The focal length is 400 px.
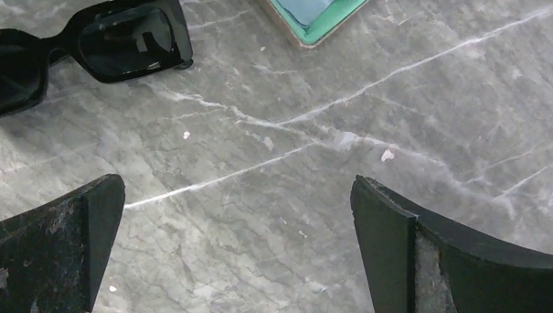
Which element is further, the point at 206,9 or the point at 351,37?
the point at 351,37

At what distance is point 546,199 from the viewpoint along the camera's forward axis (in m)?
0.324

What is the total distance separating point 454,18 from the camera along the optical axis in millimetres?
291

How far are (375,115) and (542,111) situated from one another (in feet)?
0.461

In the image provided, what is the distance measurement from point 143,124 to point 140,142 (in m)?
0.012

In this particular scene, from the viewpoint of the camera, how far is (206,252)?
26.3cm

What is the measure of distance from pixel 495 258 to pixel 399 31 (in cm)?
24.0

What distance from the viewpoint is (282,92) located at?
0.266 meters

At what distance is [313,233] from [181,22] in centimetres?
16.4

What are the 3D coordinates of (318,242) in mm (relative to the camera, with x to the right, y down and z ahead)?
(29, 59, 281)

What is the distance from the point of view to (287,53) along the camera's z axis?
264 millimetres

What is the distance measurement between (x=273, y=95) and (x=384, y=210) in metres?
0.164

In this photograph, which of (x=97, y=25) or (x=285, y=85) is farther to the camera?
(x=285, y=85)

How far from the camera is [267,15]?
0.848ft

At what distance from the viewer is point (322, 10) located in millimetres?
255

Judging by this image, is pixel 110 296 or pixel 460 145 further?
pixel 460 145

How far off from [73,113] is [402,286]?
0.700 feet

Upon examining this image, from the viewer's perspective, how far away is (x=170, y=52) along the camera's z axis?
0.752 ft

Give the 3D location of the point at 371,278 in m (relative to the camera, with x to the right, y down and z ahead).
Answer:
(0.029, 0.038, 0.128)

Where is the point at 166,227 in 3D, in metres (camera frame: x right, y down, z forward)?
(-0.071, 0.046, 0.255)

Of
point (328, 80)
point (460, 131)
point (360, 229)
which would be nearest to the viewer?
point (360, 229)

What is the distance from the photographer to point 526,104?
312 mm

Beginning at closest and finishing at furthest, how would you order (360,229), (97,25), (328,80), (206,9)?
(360,229) → (97,25) → (206,9) → (328,80)
